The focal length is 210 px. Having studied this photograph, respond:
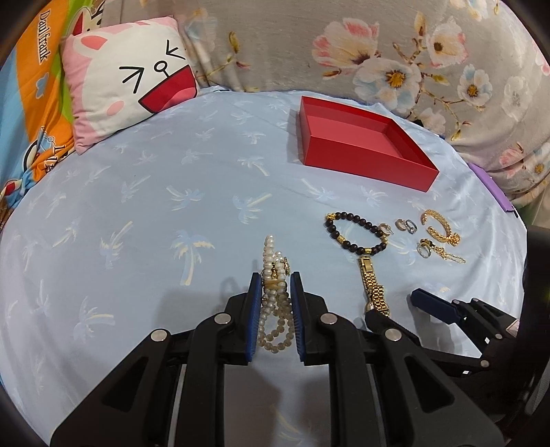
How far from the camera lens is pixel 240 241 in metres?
0.19

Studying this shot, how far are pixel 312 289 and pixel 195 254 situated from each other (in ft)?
0.35

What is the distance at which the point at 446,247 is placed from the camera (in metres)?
0.23

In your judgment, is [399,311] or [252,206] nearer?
[399,311]

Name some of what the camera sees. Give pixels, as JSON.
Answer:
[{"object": "white pearl bracelet", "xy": [272, 256]}]

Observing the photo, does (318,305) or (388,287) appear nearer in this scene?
(318,305)

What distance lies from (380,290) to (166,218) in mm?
219

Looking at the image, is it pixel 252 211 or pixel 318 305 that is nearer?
pixel 318 305

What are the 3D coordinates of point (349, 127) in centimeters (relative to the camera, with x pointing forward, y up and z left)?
(44.6, 22.8, -17.5)

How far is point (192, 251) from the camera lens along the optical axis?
179mm

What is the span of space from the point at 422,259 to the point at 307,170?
0.645 feet

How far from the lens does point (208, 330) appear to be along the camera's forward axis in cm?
6.6

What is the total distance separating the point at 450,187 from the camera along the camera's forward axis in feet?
1.16

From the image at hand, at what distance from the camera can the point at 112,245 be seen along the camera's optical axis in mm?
167

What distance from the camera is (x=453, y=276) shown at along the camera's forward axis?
0.624 feet

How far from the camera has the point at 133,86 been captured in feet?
1.00

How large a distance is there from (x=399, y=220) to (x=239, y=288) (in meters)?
0.21

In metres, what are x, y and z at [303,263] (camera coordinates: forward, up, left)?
(0.186, -0.036, -0.025)
